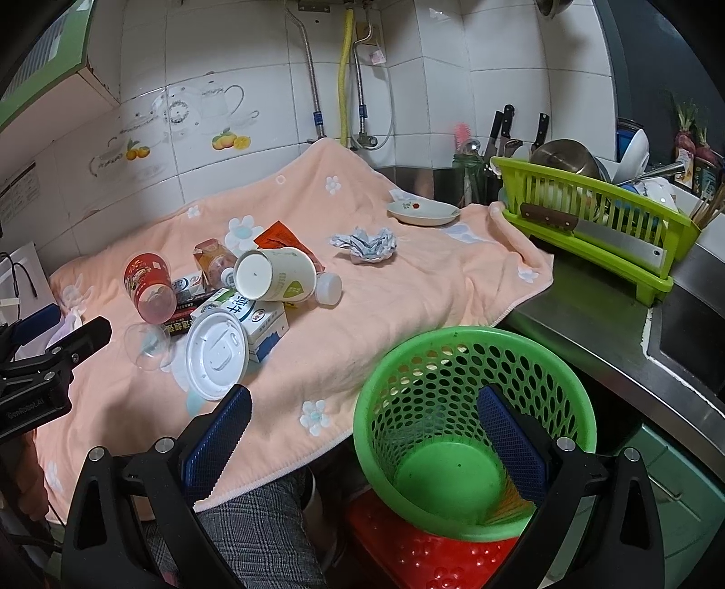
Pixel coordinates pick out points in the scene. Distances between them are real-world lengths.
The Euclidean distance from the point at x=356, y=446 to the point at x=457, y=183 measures 74 cm.
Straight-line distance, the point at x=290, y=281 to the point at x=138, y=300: 20 cm.
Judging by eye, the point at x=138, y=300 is 26 cm from the camera.
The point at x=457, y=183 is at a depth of 72 cm.
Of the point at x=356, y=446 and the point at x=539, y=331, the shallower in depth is the point at x=356, y=446.
